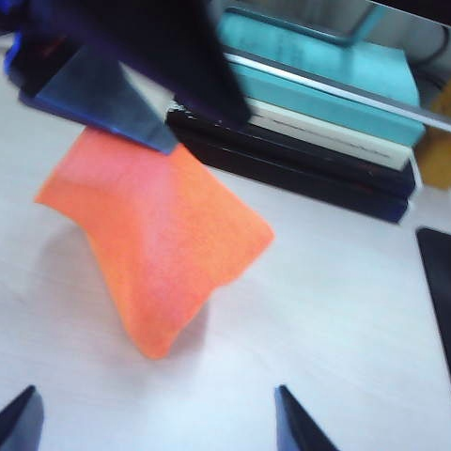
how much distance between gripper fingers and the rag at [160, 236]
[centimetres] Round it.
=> 17 cm
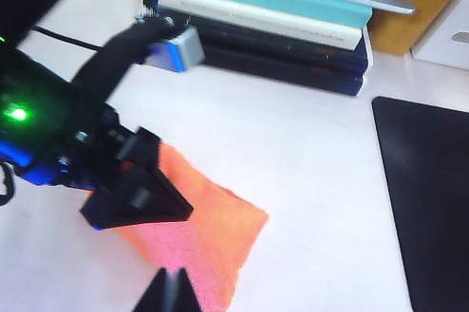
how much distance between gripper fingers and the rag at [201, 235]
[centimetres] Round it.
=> 31 cm
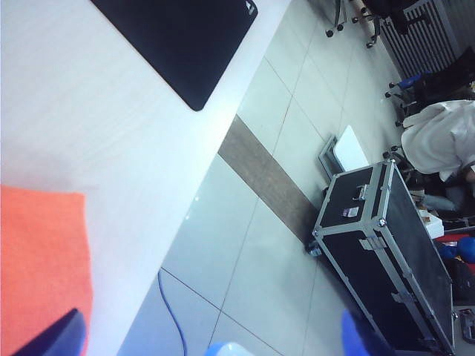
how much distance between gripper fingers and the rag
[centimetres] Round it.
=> 22 cm
